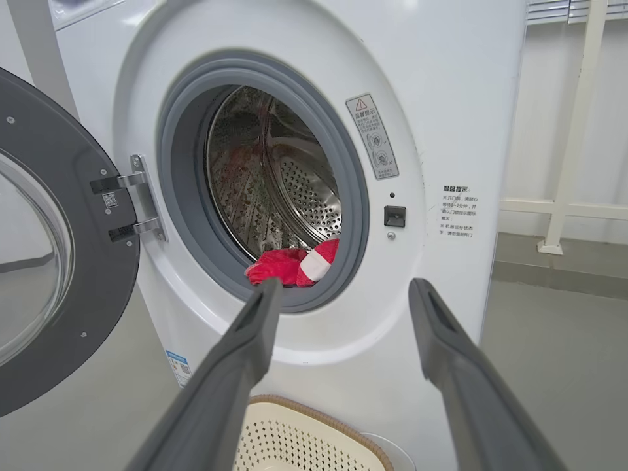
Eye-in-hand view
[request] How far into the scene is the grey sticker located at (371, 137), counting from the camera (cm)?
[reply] 32.3 centimeters
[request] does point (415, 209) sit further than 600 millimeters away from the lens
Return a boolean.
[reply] False
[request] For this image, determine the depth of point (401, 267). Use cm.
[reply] 35.4 centimeters
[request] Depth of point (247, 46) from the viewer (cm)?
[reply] 35.6 centimeters
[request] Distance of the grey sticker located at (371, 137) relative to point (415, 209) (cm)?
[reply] 8.4 centimeters
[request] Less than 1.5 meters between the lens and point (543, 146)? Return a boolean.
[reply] True
